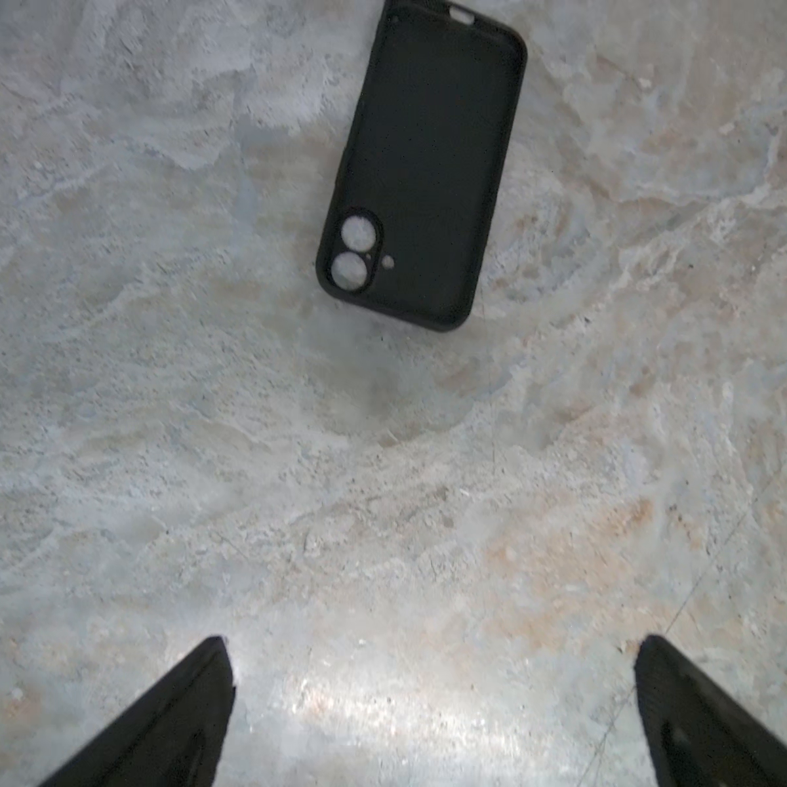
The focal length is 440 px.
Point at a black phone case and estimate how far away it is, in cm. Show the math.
Pixel: (428, 140)
Edges: (348, 142), (499, 180)
Size in the image = sqrt((499 - 348)^2 + (180 - 142)^2) = 156 px
Real size: about 7.6 cm
Distance = focal length * real size / size in the image = 440 * 7.6 / 156 = 21.4 cm
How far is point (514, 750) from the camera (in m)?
0.207
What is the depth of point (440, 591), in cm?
20.6
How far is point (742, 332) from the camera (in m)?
0.243
